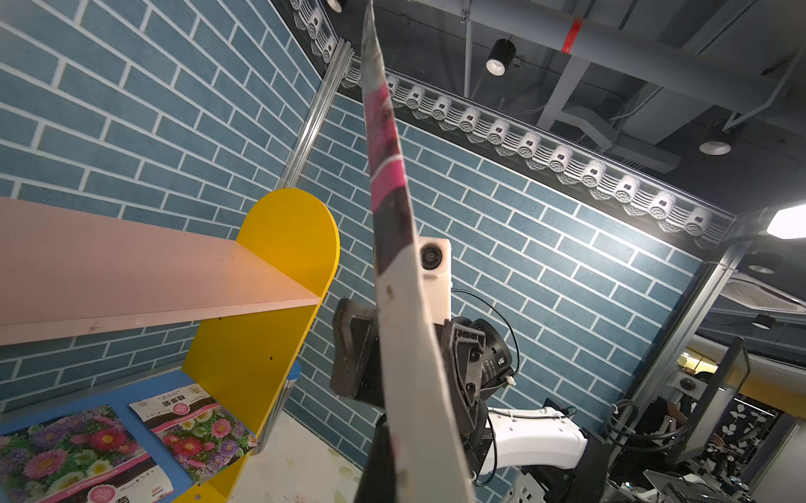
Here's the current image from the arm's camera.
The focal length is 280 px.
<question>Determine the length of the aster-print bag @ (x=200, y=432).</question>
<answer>6.5 inches</answer>
